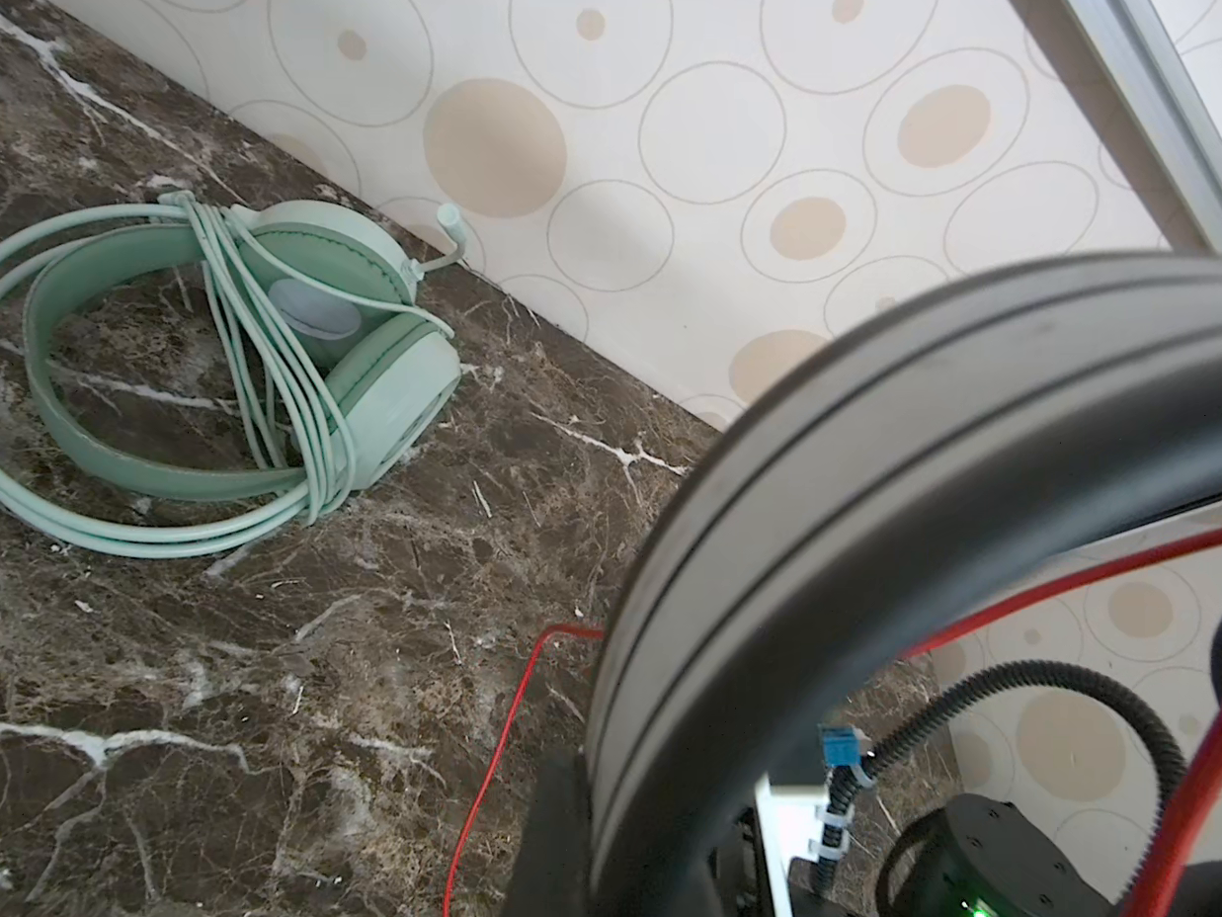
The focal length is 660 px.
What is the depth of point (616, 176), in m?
0.504
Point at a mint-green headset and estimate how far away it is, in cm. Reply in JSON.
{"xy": [310, 282], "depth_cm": 35.0}
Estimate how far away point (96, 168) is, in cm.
38.6
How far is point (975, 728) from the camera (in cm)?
80.6
